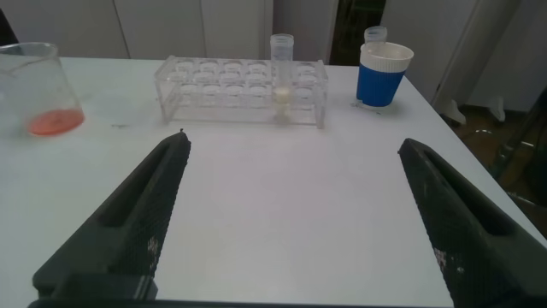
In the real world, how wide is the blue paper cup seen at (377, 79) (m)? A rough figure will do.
0.06m or so.
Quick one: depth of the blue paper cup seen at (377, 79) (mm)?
Maybe 418mm.
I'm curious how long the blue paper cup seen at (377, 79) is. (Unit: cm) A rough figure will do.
It comes to about 10cm.
